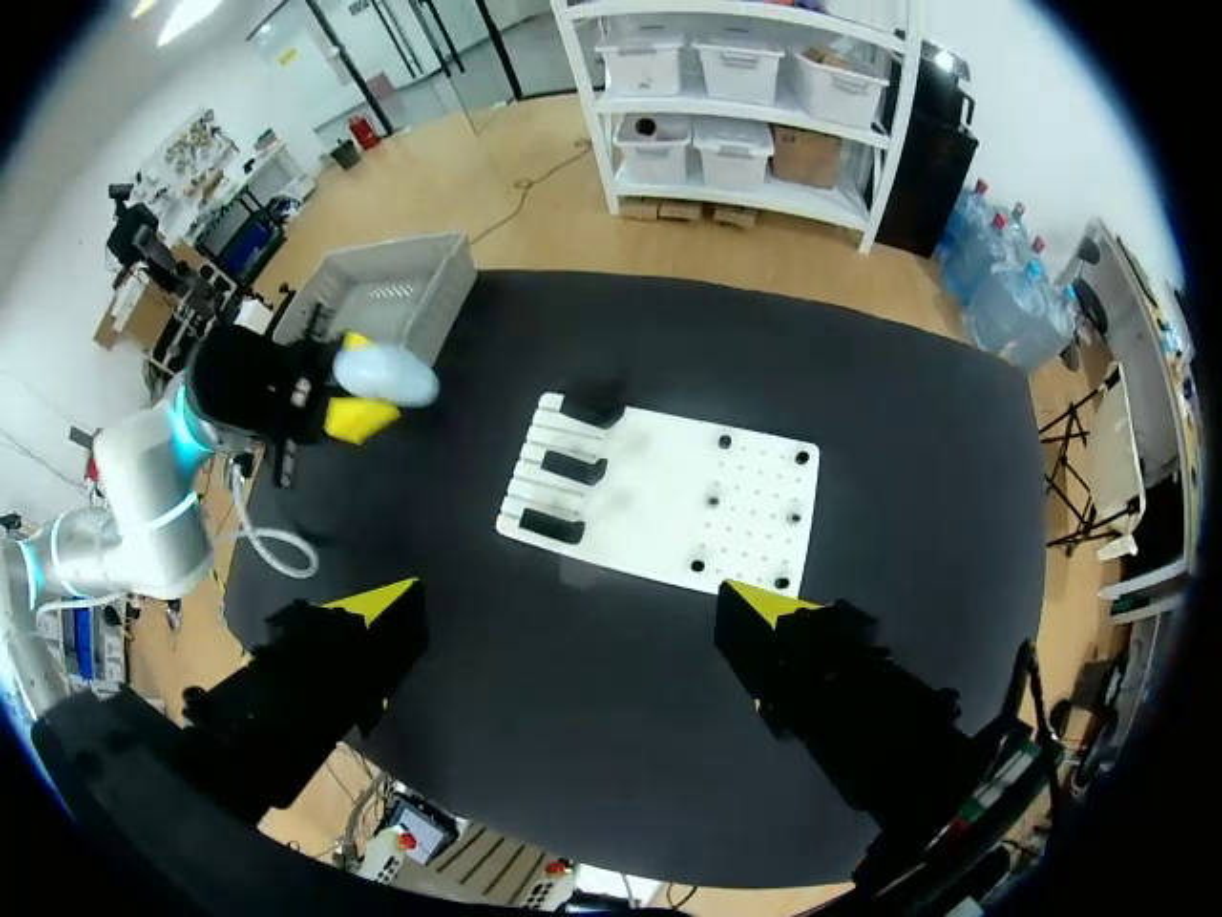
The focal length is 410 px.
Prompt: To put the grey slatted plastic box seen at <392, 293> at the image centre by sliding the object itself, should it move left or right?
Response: right

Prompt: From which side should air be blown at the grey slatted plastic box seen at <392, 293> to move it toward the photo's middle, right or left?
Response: left

